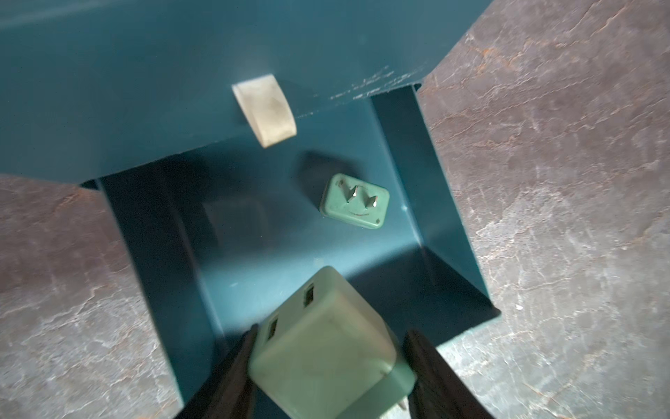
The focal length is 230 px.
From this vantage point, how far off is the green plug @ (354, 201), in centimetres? Somewhere near 14.9cm.
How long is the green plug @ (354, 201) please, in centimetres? I'd guess 4.3cm.
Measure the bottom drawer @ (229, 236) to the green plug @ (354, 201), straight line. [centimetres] ~10.4cm
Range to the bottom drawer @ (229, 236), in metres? Somewhere near 0.184m.
